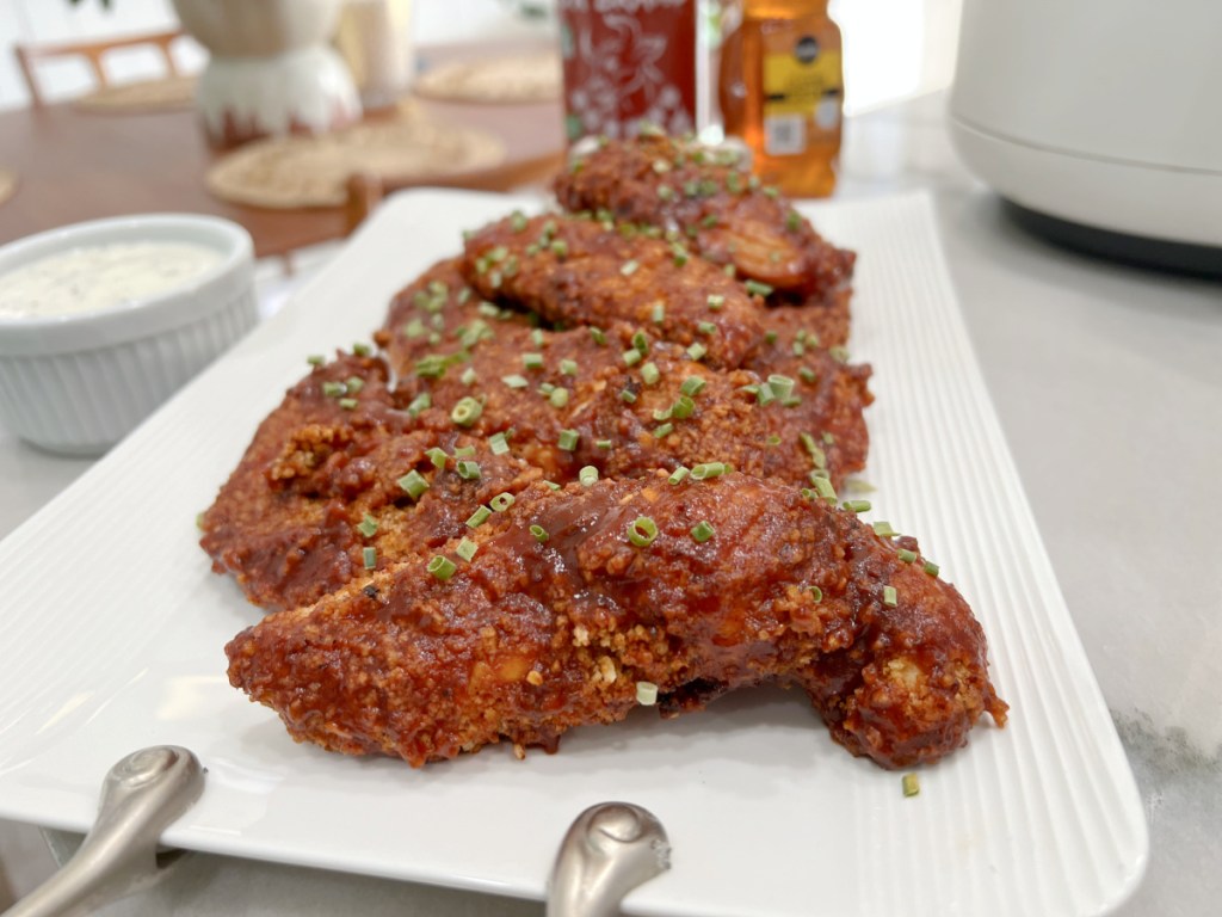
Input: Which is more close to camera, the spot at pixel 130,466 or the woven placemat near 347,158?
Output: The spot at pixel 130,466
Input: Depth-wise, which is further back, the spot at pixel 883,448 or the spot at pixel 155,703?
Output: The spot at pixel 883,448
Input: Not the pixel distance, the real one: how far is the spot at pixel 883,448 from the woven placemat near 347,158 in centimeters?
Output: 93.5 cm
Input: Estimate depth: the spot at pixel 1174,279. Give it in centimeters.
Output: 119.7 cm
